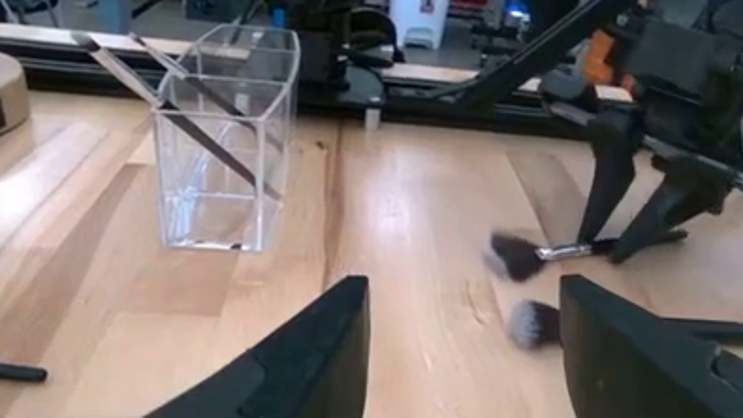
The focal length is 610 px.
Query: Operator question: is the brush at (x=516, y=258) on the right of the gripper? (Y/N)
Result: Y
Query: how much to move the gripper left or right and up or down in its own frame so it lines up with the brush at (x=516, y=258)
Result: 0.052 meters right and 0.102 meters down
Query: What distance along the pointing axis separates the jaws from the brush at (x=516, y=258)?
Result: 0.235 meters
